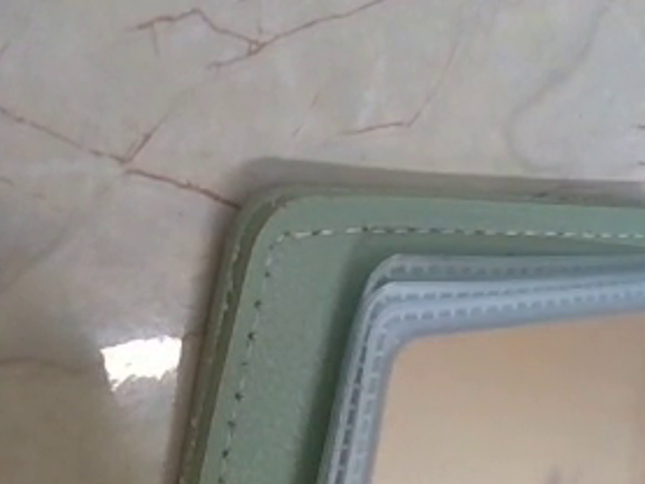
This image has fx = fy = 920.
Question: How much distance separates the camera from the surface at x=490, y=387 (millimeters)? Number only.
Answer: 102

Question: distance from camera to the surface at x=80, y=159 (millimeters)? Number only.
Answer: 68

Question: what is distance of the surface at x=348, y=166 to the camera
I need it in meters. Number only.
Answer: 0.085

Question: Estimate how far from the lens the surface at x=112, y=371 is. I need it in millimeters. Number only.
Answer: 76

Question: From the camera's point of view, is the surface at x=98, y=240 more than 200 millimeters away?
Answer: no

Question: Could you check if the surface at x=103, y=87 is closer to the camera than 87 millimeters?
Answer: yes

